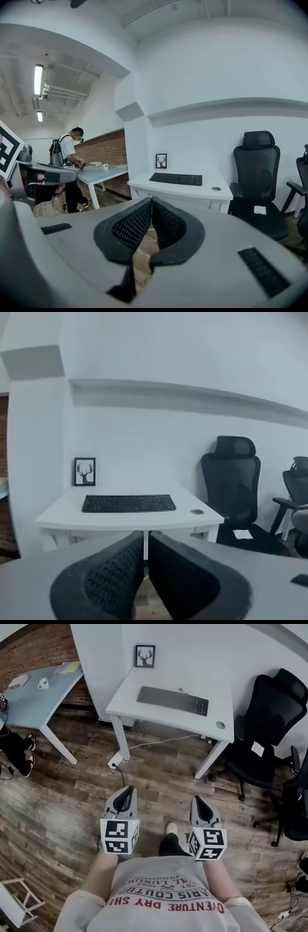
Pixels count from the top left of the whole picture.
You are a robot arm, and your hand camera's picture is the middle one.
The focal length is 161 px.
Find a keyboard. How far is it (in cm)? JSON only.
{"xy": [128, 503], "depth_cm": 75.6}
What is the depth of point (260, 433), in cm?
133.2
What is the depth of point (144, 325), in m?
0.959
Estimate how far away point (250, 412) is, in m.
1.306
